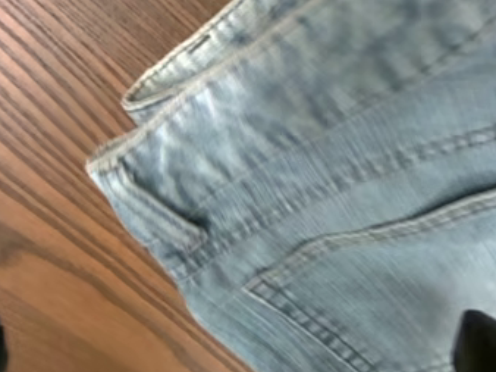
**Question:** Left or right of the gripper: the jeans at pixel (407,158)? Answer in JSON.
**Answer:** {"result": "right"}

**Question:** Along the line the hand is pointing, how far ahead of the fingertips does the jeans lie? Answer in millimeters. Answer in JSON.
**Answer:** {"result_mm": 123}

